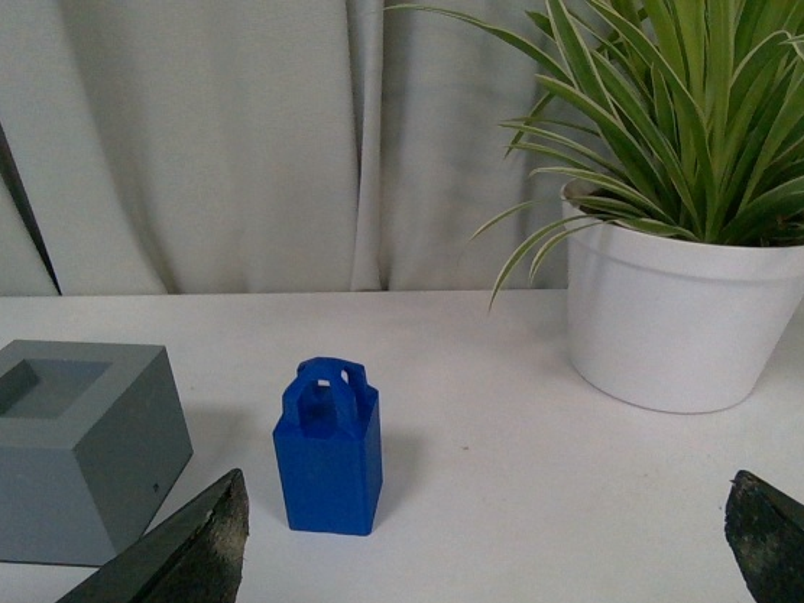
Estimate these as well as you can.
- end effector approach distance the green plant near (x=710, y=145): 29.5 centimetres
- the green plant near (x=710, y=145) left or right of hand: right
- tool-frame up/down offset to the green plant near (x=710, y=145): 0.5 centimetres up
